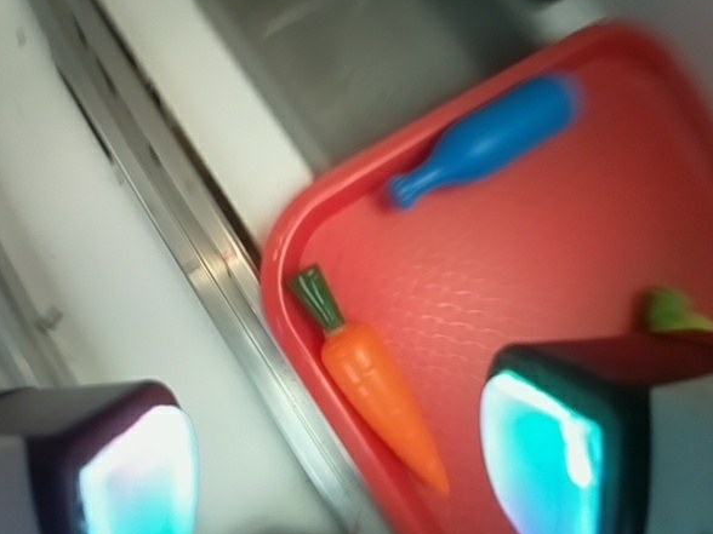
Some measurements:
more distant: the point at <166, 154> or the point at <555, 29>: the point at <555, 29>
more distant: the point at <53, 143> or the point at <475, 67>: the point at <475, 67>
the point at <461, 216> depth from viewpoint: 21.6 centimetres
